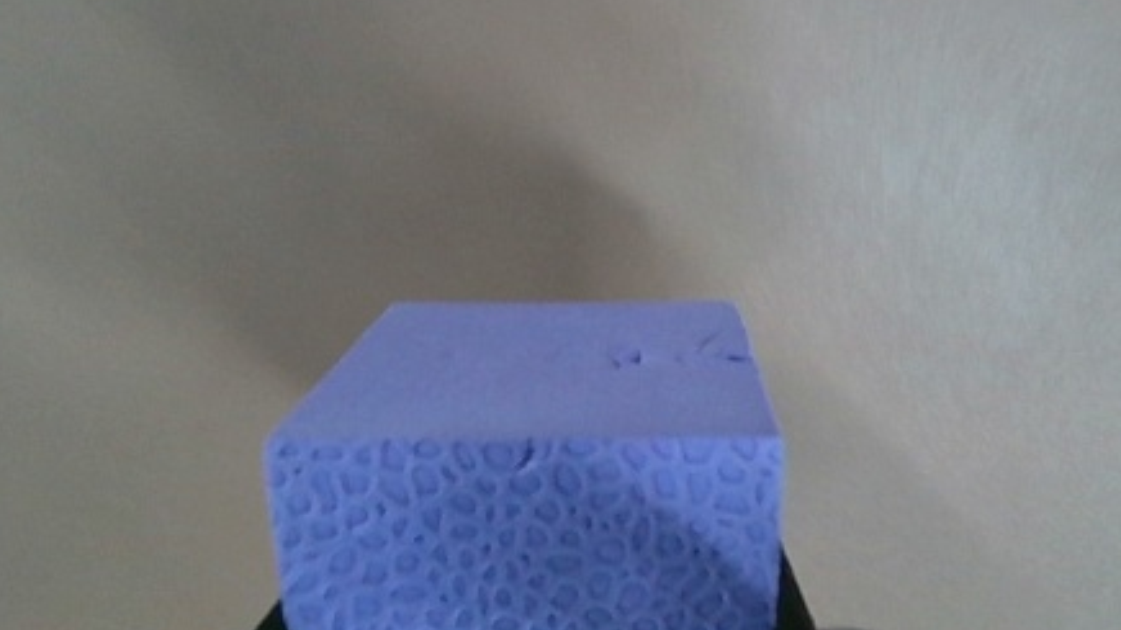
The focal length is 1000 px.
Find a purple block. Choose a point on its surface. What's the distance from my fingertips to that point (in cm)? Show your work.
Where the fingertips would meet: at (550, 571), depth: about 16.4 cm
Purple block: at (525, 495), depth: about 11.5 cm
Forward = object depth - fingertip depth = 11.5 - 16.4 = -4.9 cm
Right of the fingertips: about 0.0 cm
Down from the fingertips: about -2.7 cm
Total distance = sqrt(forward^2 + right^2 + down^2) = sqrt((-4.9)^2 + 0.0^2 + (-2.7)^2) = 5.6 cm
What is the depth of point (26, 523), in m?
0.25
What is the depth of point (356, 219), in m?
0.23
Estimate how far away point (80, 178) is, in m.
0.24
